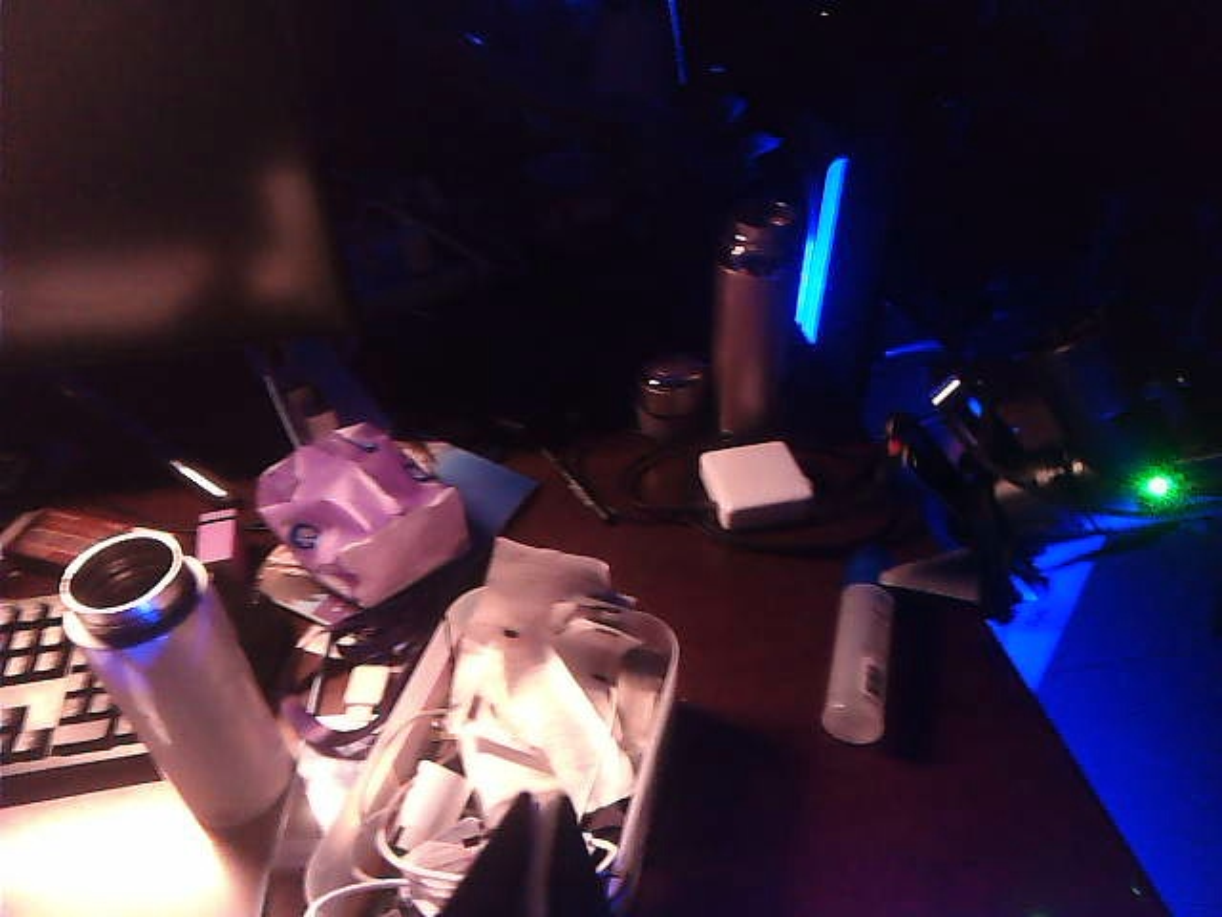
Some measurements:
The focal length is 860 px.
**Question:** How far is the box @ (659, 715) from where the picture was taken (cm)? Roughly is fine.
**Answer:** 51 centimeters

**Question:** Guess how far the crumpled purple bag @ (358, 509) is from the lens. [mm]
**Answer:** 633 millimeters

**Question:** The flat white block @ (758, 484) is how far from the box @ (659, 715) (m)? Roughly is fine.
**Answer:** 0.28 meters

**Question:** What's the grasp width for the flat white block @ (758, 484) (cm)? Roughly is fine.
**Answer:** 9 centimeters

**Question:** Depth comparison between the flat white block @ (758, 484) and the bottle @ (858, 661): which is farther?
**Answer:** the flat white block

